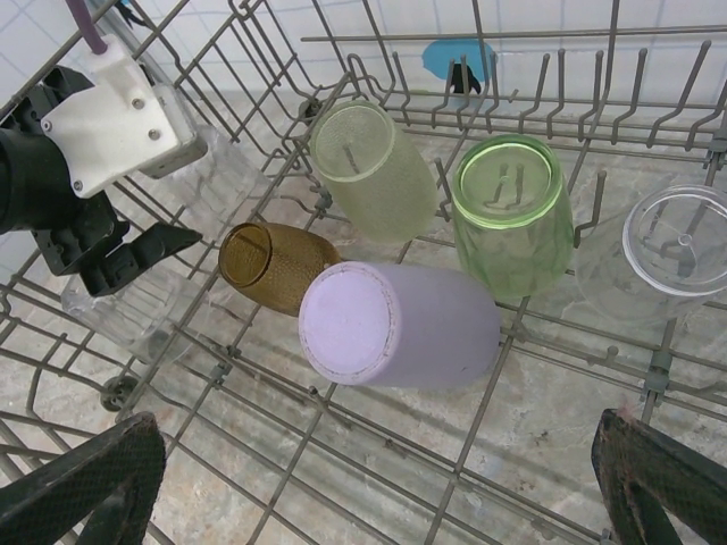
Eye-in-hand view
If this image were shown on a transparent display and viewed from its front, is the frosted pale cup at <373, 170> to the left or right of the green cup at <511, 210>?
Left
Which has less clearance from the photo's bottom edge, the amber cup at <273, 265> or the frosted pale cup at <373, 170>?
The amber cup
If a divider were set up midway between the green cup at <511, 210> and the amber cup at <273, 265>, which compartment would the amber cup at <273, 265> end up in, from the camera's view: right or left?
Left
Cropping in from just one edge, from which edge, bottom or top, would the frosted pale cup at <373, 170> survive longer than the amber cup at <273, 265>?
Bottom
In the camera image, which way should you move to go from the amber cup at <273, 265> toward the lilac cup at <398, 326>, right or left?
Right
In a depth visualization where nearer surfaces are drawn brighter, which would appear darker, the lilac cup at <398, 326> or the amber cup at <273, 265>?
The amber cup
